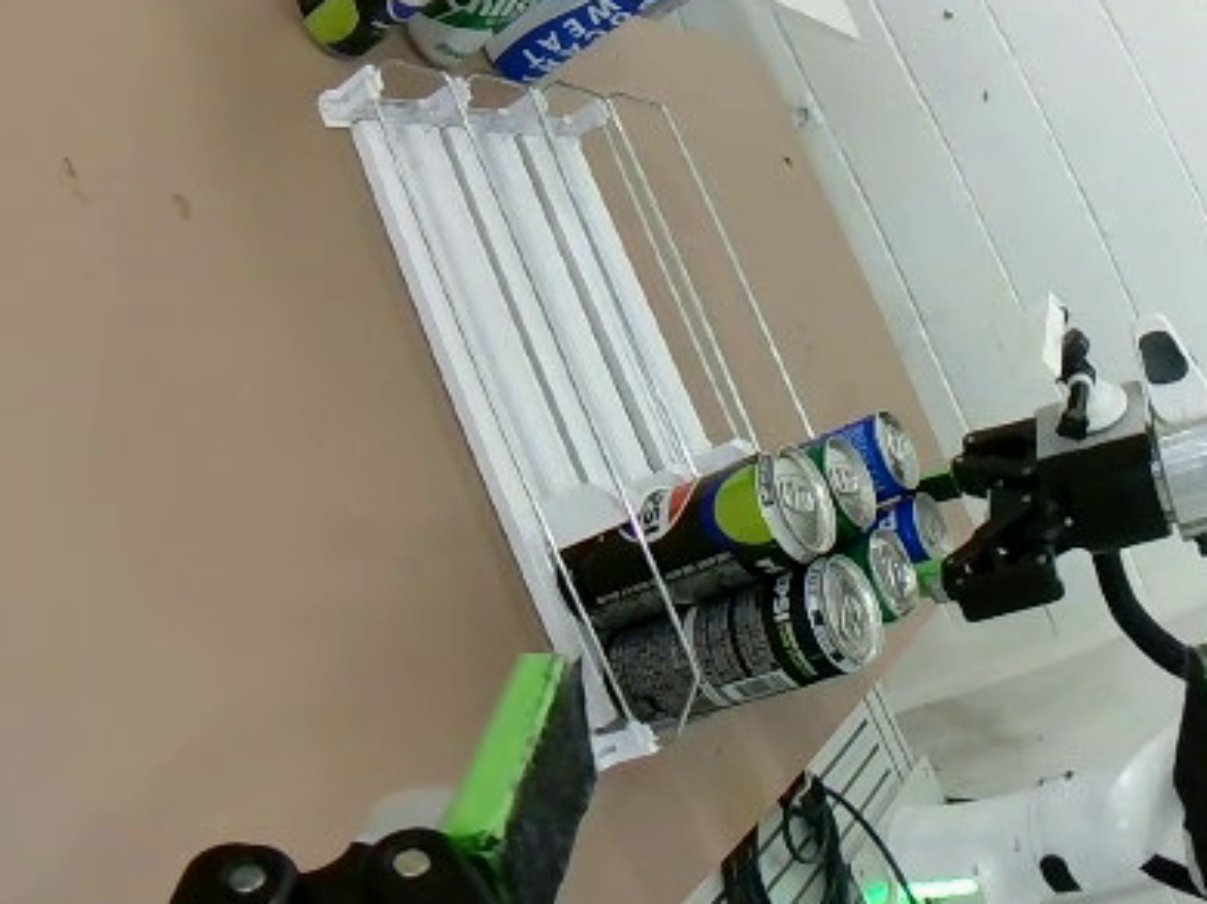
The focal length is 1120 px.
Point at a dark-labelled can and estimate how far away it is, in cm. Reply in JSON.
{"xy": [753, 521], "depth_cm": 49.2}
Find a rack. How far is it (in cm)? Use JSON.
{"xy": [558, 366], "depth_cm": 63.7}
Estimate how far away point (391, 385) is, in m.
0.530
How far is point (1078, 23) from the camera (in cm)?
186.8
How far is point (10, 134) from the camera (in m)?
0.389
